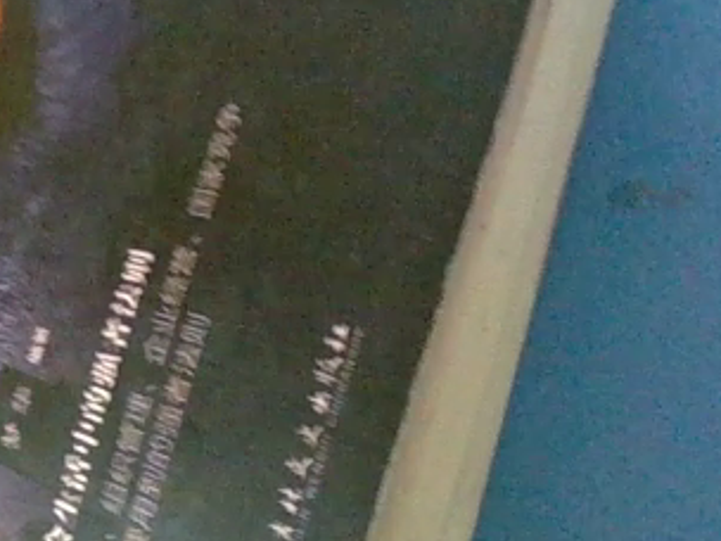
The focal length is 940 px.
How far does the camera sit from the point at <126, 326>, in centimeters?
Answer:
around 12.3 cm
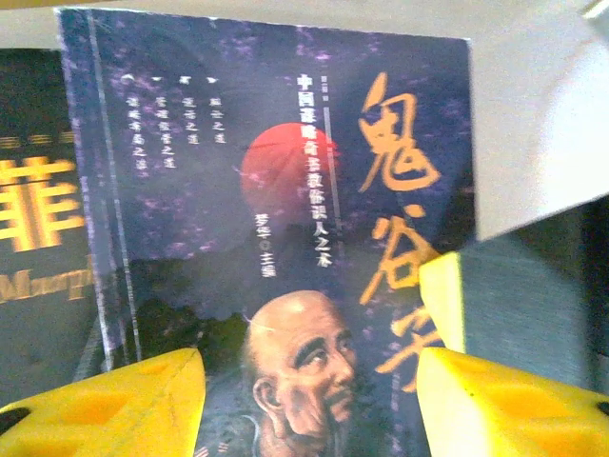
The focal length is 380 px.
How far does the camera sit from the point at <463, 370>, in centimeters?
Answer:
around 7.6 cm
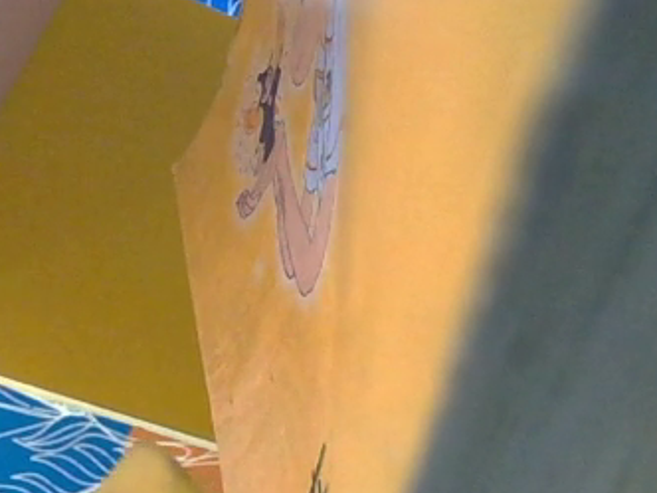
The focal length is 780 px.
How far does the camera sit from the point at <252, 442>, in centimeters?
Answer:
around 15.2 cm
